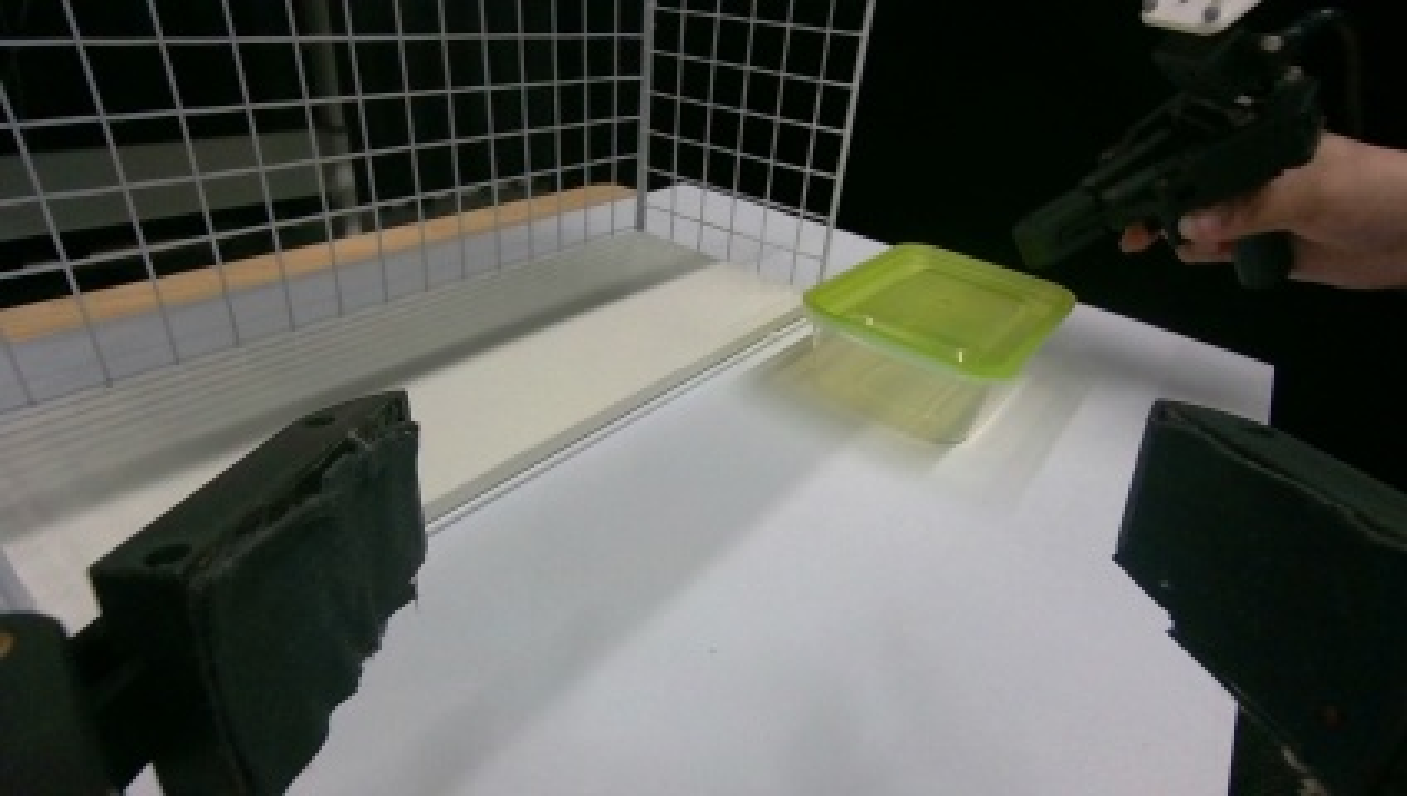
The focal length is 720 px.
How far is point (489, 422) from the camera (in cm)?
30.6
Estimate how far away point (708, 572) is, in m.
0.263
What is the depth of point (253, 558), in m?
0.061
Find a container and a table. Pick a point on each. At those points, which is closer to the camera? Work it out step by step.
Container: at (937, 306), depth ≈ 40.0 cm
Table: at (748, 635), depth ≈ 23.9 cm
Compare the depths: 23.9 < 40.0
Closer: table
